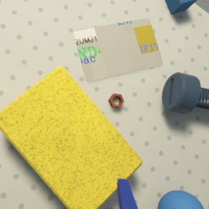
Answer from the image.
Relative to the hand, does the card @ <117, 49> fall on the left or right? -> right
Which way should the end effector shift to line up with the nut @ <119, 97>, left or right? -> right
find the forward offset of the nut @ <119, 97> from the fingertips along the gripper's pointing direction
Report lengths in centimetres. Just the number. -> 10.0
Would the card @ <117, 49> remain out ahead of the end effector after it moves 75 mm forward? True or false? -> True.
